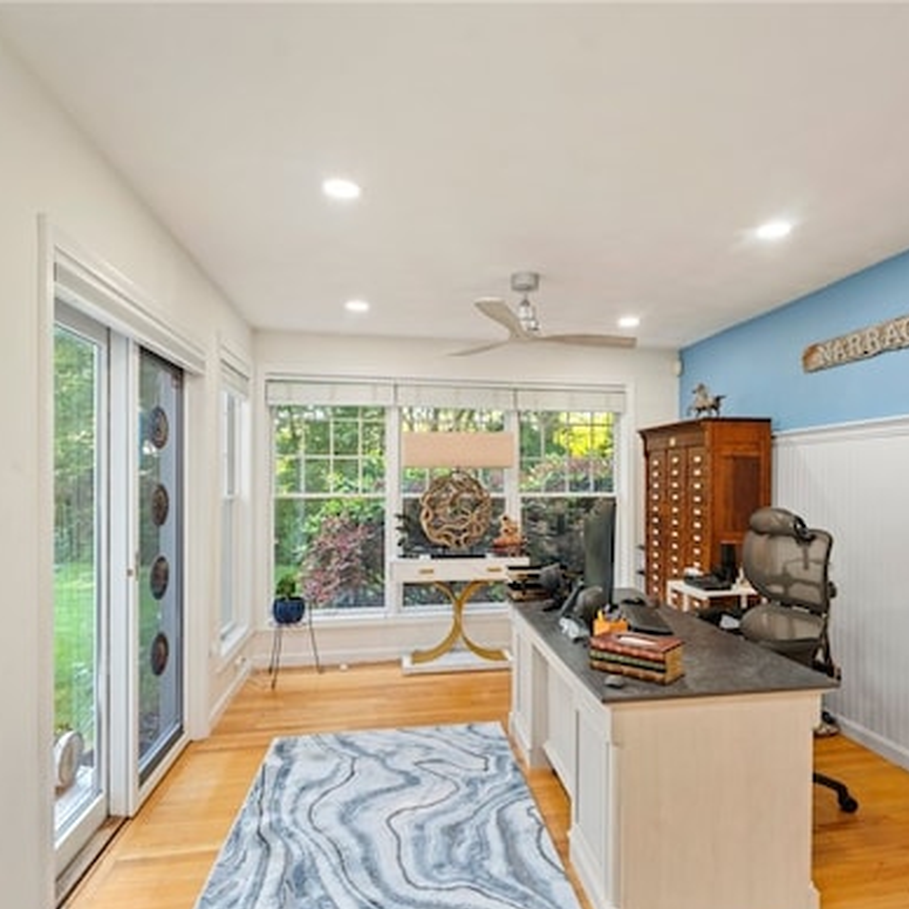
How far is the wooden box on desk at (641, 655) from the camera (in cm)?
189.6
